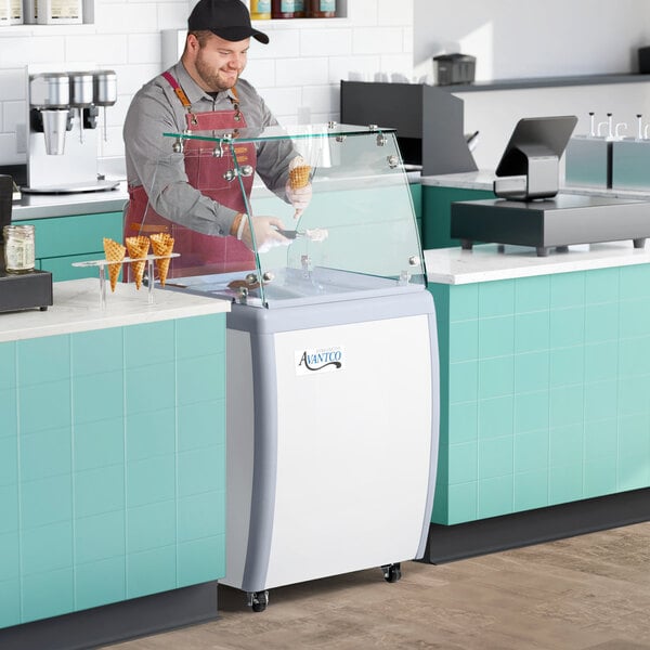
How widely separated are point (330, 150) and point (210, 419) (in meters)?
0.94

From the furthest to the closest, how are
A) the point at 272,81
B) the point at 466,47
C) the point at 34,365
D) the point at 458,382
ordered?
the point at 466,47
the point at 272,81
the point at 458,382
the point at 34,365

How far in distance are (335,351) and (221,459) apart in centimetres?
41

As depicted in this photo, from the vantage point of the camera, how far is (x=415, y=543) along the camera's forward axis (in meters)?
6.06

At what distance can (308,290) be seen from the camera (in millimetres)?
5764

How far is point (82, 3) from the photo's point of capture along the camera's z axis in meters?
8.62

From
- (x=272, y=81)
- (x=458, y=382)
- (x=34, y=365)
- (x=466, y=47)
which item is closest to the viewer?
(x=34, y=365)

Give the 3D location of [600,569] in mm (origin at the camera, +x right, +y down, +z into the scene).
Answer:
(754, 668, 6261)

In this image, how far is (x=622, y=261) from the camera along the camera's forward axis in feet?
21.8

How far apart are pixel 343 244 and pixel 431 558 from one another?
39.4 inches

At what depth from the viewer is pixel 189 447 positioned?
5.39 meters

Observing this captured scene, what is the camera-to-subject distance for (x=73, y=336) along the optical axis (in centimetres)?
503

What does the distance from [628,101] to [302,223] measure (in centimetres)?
802

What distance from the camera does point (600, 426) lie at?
6686 millimetres

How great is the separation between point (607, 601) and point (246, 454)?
1028mm

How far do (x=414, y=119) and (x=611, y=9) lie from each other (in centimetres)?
439

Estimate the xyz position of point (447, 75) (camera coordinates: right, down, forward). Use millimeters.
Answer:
(623, -1265, 11596)

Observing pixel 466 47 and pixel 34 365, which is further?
pixel 466 47

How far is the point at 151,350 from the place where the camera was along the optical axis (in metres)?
5.23

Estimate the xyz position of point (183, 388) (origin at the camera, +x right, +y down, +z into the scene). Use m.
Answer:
(-0.33, 0.15, 5.34)

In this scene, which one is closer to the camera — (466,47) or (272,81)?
(272,81)

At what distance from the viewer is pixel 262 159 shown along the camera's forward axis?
597 cm

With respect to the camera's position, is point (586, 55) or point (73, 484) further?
point (586, 55)
